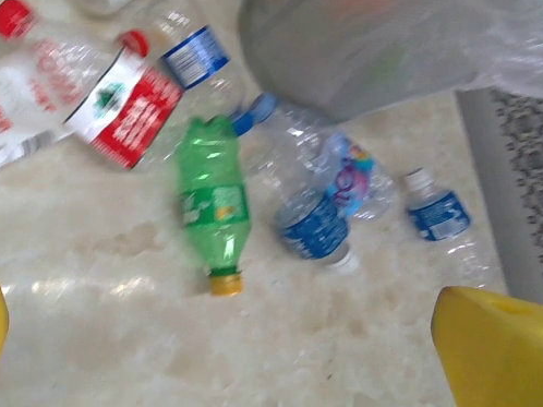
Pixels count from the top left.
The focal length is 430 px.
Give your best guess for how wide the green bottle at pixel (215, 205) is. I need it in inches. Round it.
Best guess: 2 in.
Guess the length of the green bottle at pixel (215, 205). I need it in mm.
It's 158 mm long.
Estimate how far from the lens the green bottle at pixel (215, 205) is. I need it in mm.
367 mm.
